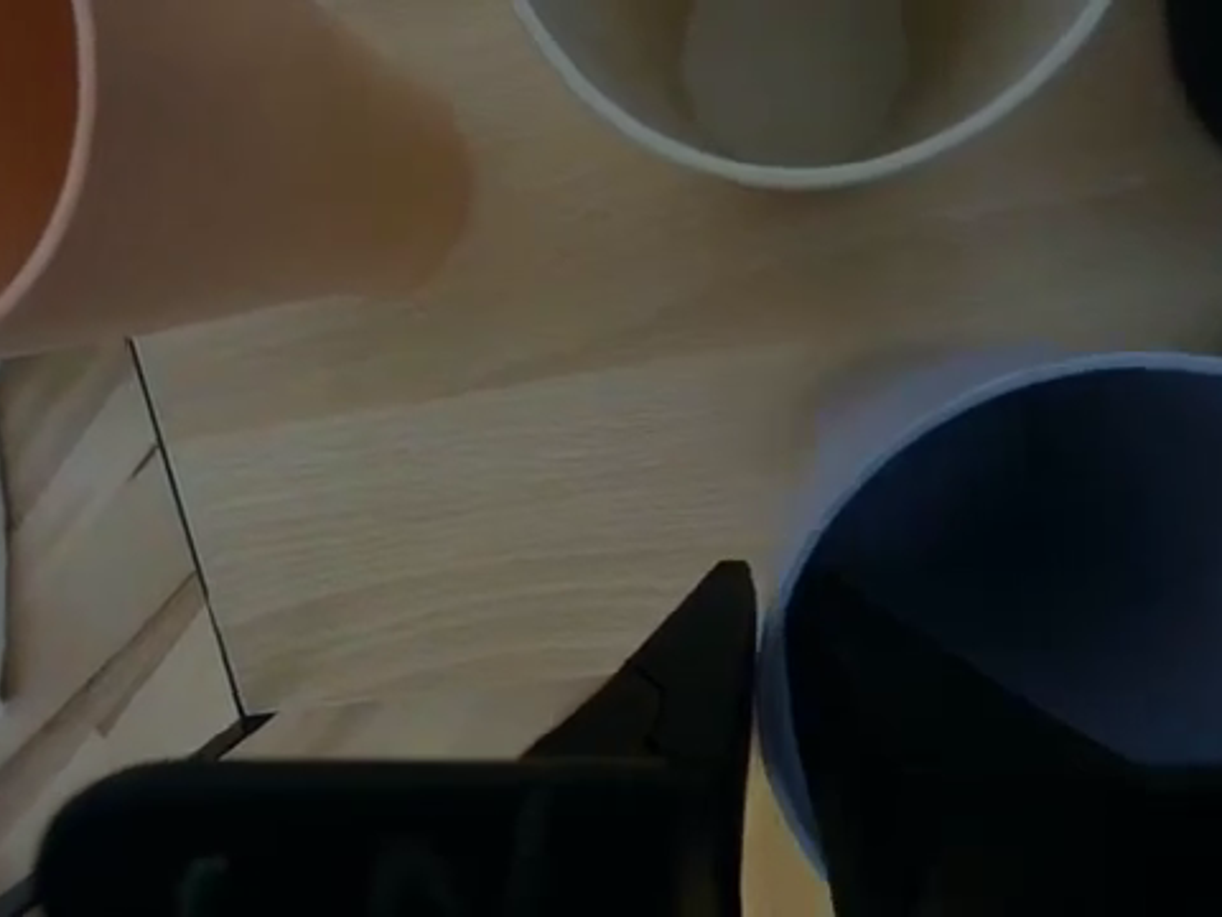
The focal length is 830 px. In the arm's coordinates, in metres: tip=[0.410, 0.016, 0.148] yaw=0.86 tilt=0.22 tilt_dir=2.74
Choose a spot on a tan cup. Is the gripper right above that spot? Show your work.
Tan cup: pixel (169, 164)
Spot straight below the gripper: (770, 480)
Offset right in the picture ≈ -0.075 m
Offset up in the picture ≈ 0.057 m
Picture right, in the arm's axes = (cos(yaw), sin(yaw)) = (cos(0.86), sin(0.86)) = (0.652, 0.758)
Picture up, in the arm's axes = (-sin(yaw), cos(yaw)) = (-0.758, 0.652)
Move = offset right × picture right + offset up × picture up = -0.075 × (0.652, 0.758) + 0.057 × (-0.758, 0.652) = (-0.092, -0.020) m
Target = tip + move = (0.410, 0.016) + (-0.092, -0.020) = (0.318, -0.004) m
Distance to move = √((-0.092)² + (-0.020)²) = 0.094 m
Lined up (within 0.02 m)? 0.094 ≥ 0.02, so no
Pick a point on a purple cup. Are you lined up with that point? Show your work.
Purple cup: pixel (1151, 533)
Spot straight below the gripper: (770, 480)
Offset right in the picture ≈ 0.060 m
Offset up in the picture ≈ 0.005 m, after correcting for the viewing angle (in raw pixels, the point is below the landing spot)
Picture right, in the arm's axes = (cos(yaw), sin(yaw)) = (cos(0.86), sin(0.86)) = (0.652, 0.758)
Picture up, in the arm's axes = (-sin(yaw), cos(yaw)) = (-0.758, 0.652)
Move = offset right × picture right + offset up × picture up = 0.060 × (0.652, 0.758) + 0.005 × (-0.758, 0.652) = (0.035, 0.049) m
Target = tip + move = (0.410, 0.016) + (0.035, 0.049) = (0.445, 0.065) m
Distance to move = √(0.035² + 0.049²) = 0.060 m
Lined up (within 0.02 m)? 0.060 ≥ 0.02, so no
